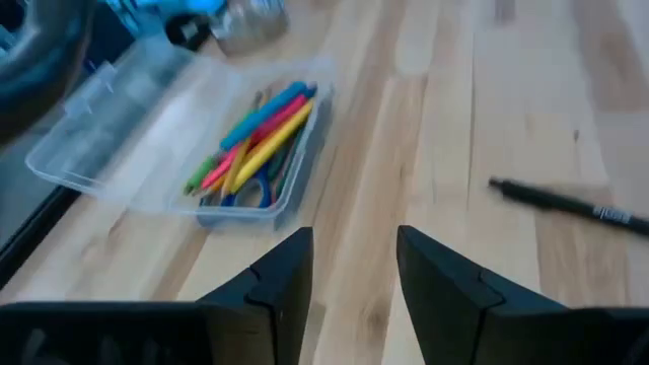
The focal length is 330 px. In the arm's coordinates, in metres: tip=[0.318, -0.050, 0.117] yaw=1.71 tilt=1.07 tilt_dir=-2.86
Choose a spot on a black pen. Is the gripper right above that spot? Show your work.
Black pen: at (525, 194)
Going straight down, the gripper lands at: (395, 342)
Offset right in the picture ~ 0.105 m
Offset up in the picture ~ 0.089 m
Picture right, in the arm's axes = (cos(yaw), sin(yaw)) = (cos(1.71), sin(1.71)) = (-0.139, 0.990)
Picture up, in the arm's axes = (-sin(yaw), cos(yaw)) = (-0.990, -0.139)
Move = offset right * picture right + offset up * picture up = 0.105 * (-0.139, 0.990) + 0.089 * (-0.990, -0.139) = (-0.103, 0.092) m
Goal = tip + move = (0.318, -0.050) + (-0.103, 0.092) = (0.215, 0.042) m
Distance to move = sqrt((-0.103)**2 + 0.092**2) = 0.138 m
Lined up (within 0.02 m)? 0.138 >= 0.02, so no
